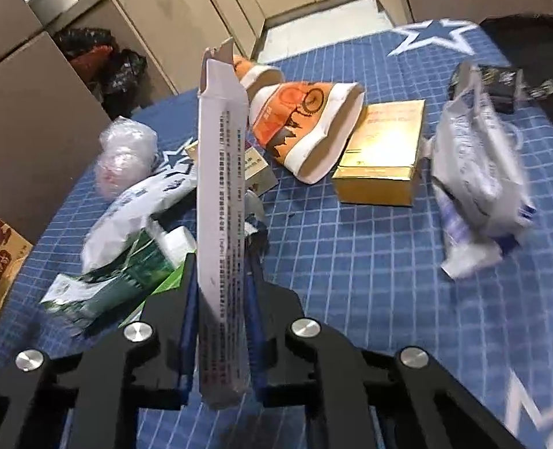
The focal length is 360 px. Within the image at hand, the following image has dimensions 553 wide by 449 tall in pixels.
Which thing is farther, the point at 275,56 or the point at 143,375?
the point at 275,56

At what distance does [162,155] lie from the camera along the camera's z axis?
1.367 ft

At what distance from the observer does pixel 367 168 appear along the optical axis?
22.8 cm

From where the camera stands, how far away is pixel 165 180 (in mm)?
318

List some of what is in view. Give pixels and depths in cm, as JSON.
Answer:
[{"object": "gold box", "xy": [381, 149], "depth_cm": 23.4}]

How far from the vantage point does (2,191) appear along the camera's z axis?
48.0 cm

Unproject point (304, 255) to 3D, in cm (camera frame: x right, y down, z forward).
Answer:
(1.9, 2.1, 23.5)

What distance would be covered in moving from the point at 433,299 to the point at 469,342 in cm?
3.3

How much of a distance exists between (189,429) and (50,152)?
623 mm

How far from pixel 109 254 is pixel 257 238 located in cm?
12.8

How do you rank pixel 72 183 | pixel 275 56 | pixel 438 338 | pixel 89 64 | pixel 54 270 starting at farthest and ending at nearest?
pixel 275 56
pixel 89 64
pixel 72 183
pixel 54 270
pixel 438 338

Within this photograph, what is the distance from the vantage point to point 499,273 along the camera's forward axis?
0.168m

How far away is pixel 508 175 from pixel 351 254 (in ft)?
0.355

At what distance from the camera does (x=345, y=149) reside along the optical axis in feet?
0.893

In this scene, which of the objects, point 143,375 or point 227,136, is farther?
point 227,136

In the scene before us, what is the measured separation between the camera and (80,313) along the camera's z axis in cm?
23.1

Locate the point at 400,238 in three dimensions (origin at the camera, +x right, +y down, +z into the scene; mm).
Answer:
(78, 10, 213)

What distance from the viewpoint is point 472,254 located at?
17.2 centimetres
